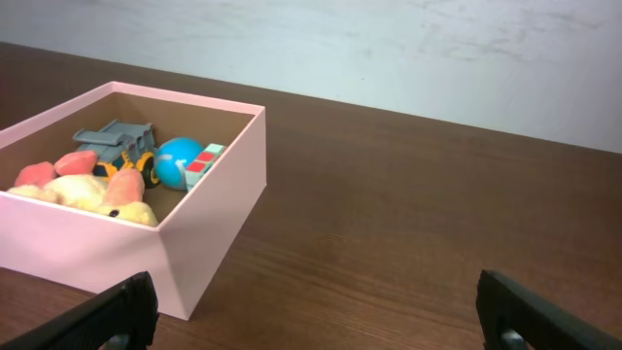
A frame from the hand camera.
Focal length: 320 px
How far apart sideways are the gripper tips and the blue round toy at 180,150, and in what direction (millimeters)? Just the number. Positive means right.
-140
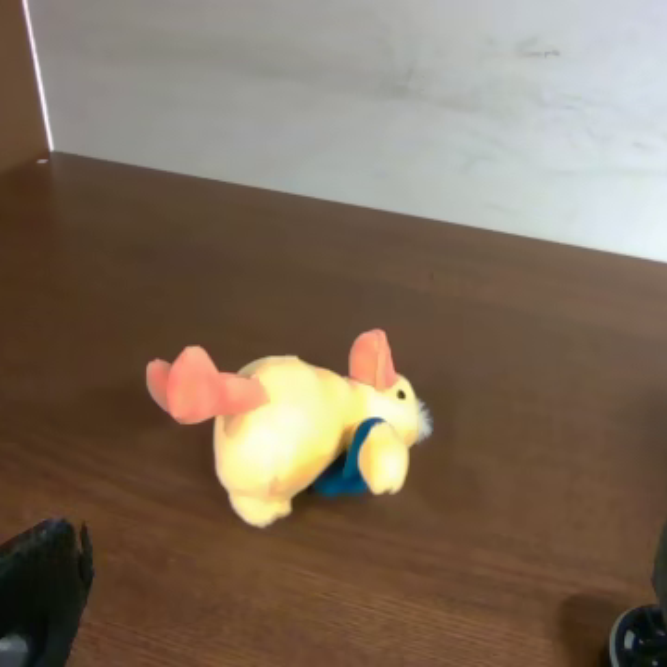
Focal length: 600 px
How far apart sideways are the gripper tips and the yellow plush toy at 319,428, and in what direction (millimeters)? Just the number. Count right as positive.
-27
